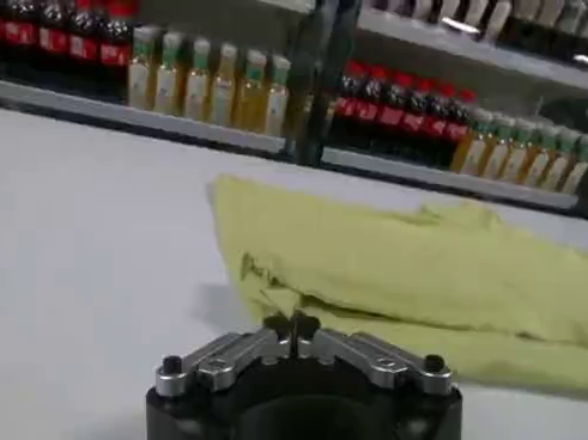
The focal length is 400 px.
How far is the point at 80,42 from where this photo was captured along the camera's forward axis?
0.925m

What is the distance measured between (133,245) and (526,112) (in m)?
1.694

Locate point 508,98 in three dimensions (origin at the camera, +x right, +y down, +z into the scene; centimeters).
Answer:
(80.3, -45.7, 154.4)

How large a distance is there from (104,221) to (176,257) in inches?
2.82

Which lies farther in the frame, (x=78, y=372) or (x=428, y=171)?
(x=428, y=171)

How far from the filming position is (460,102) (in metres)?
1.180

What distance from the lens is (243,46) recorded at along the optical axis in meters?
1.270

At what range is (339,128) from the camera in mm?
1138

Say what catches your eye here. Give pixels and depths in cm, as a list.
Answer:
- T-shirt [446, 288]: 35.4 cm

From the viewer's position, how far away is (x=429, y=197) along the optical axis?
2.078ft

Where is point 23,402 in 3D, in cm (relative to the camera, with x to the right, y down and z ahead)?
(-11.0, 7.5, 15.2)

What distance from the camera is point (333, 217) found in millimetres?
442

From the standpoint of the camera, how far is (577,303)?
402 millimetres

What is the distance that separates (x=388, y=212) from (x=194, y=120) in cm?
70.9

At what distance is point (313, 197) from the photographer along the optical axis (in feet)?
1.582

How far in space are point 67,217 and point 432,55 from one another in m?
1.381

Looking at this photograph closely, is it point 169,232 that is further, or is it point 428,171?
point 428,171

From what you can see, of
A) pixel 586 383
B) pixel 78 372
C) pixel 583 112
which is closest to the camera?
pixel 78 372
